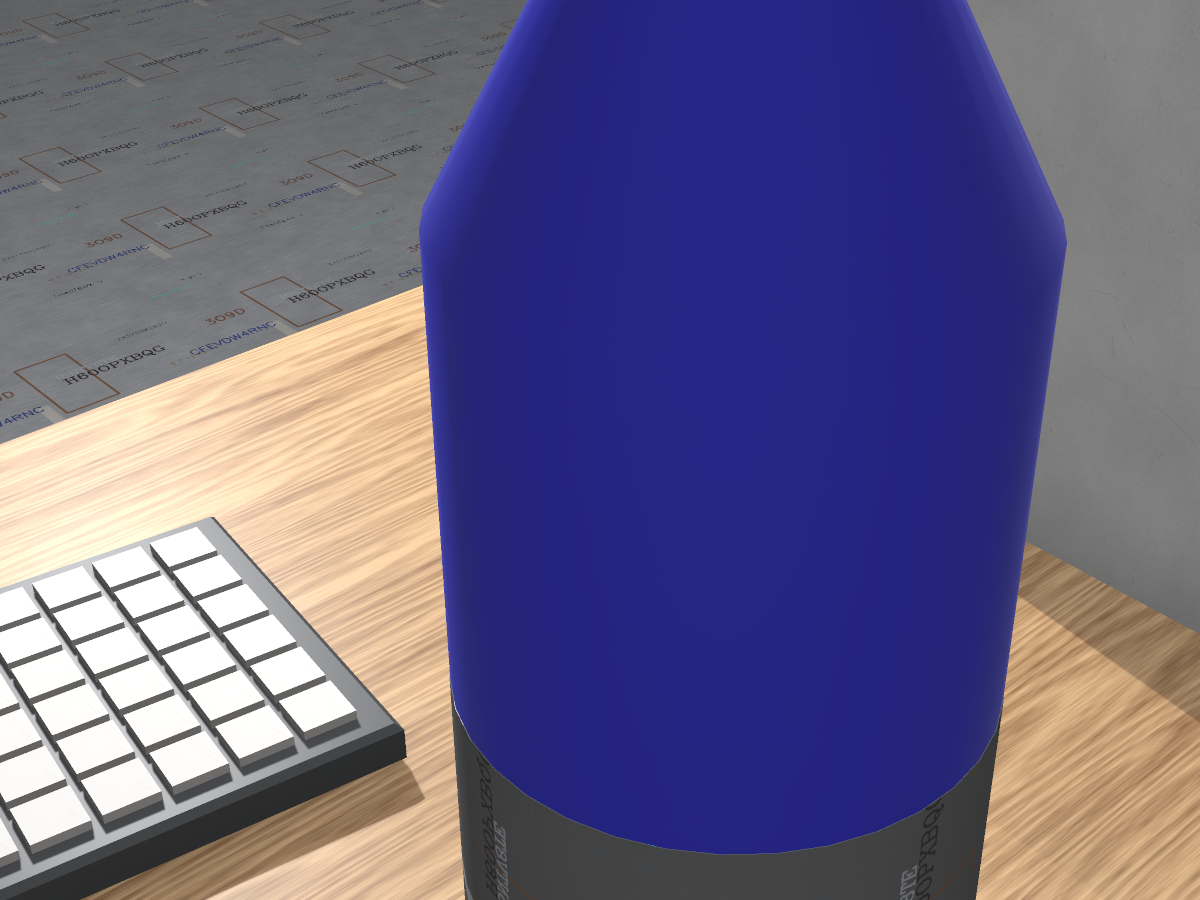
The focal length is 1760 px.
1. What's the depth to the spot at pixel x=1170, y=437? Round it.
21 inches
2. Depth to the spot at pixel x=708, y=622, please. Round it.
9 inches
3. Out of the spot at pixel x=834, y=519 and the spot at pixel x=122, y=630, which is closer in?
The spot at pixel x=834, y=519
4. How far does the spot at pixel x=439, y=180 lie from the point of view of this shot? Round it.
9 inches
5. Depth check: which is nearer the camera, the spot at pixel x=334, y=421 or the spot at pixel x=473, y=790?
The spot at pixel x=473, y=790
6. Taking depth into account, what's the distance between the spot at pixel x=439, y=180 and the spot at pixel x=708, y=622? Round it.
3 inches
